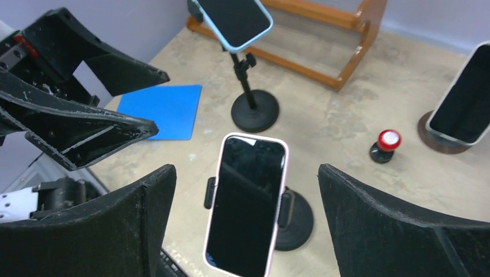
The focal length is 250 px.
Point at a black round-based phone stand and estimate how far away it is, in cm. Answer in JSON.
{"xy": [254, 120], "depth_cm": 55.9}
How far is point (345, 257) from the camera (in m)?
0.109
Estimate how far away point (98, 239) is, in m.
0.073
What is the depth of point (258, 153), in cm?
26.4
